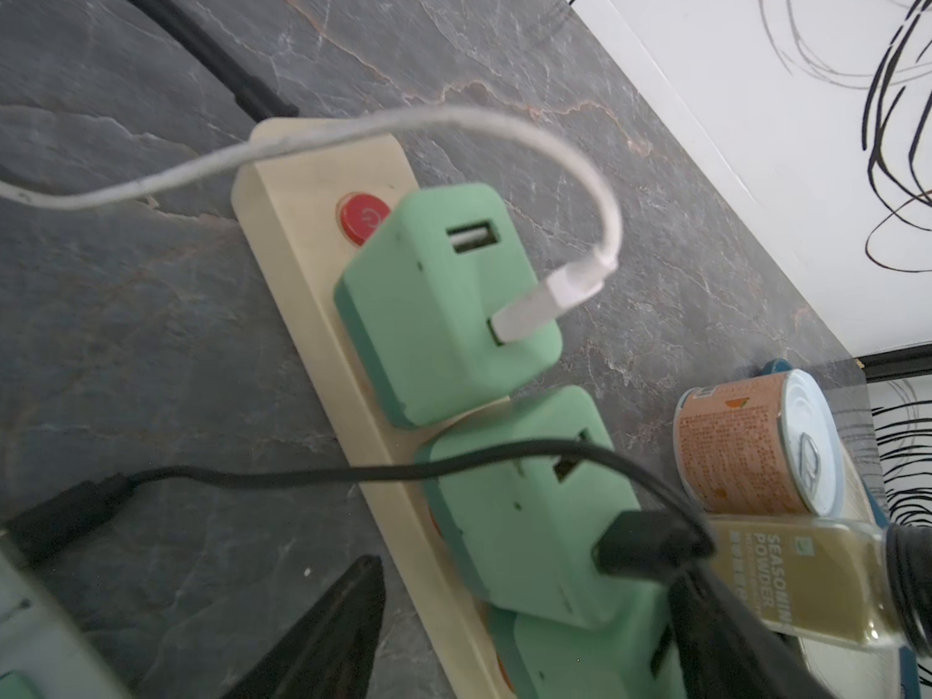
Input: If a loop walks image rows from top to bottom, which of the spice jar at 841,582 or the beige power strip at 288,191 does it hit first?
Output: the beige power strip
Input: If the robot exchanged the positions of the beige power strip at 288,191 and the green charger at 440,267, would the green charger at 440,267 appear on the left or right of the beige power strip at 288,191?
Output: left
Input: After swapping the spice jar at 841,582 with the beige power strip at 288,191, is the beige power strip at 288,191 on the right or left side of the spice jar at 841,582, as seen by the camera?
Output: right
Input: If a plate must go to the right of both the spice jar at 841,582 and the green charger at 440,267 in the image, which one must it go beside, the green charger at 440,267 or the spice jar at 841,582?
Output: the spice jar
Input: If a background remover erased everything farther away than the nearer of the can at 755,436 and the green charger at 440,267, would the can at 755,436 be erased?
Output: yes
